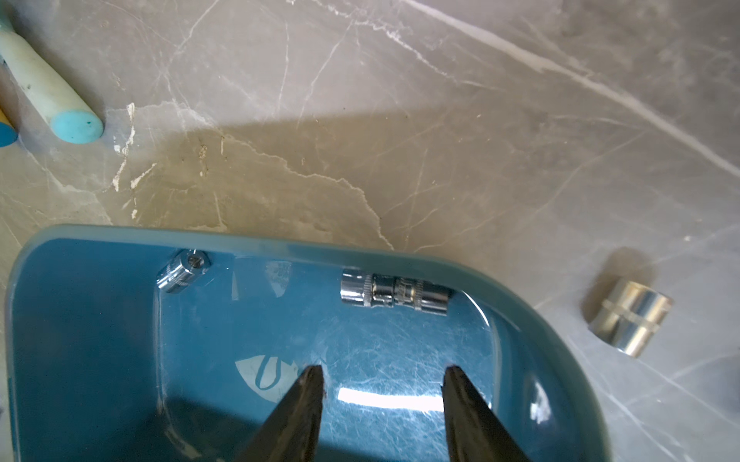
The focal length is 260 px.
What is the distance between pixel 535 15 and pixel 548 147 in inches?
2.18

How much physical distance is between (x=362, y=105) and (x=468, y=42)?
57 millimetres

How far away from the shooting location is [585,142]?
0.114m

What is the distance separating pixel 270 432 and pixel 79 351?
0.517ft

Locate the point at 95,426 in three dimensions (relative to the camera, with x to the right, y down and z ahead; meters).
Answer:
(-0.163, 0.105, 0.151)

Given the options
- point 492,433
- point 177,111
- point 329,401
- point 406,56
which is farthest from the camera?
point 177,111

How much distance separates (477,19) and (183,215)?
0.673ft

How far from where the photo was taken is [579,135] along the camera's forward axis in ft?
0.376

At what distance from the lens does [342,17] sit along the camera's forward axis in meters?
0.140

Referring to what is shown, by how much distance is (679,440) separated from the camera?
0.112 m

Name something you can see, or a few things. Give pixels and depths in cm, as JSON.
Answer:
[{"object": "small socket", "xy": [182, 270], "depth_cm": 15.6}, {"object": "counter", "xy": [480, 140], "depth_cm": 12.5}, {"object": "storage box", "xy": [80, 320], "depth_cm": 14.2}, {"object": "long socket", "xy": [394, 294], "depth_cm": 12.3}]

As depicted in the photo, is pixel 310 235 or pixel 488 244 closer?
pixel 488 244

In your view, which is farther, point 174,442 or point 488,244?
point 174,442

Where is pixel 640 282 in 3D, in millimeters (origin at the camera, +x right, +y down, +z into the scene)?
(115, 20, 112)

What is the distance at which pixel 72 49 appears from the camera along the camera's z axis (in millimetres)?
196

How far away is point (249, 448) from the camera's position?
0.202 feet

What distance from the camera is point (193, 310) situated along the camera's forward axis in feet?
0.561

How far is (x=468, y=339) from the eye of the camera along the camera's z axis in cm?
13.0
